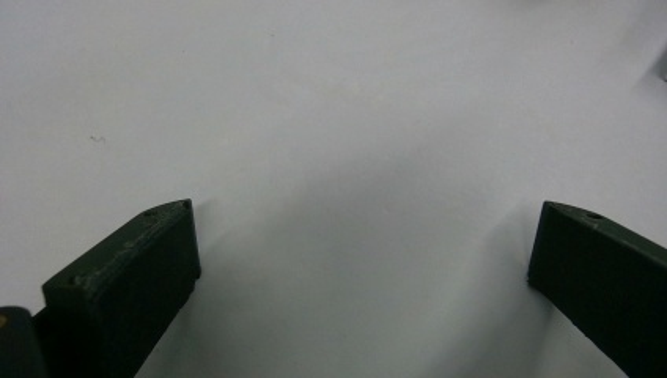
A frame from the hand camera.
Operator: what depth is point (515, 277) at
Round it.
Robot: 0.10 m
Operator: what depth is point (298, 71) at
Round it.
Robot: 0.13 m
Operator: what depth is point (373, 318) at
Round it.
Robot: 0.09 m
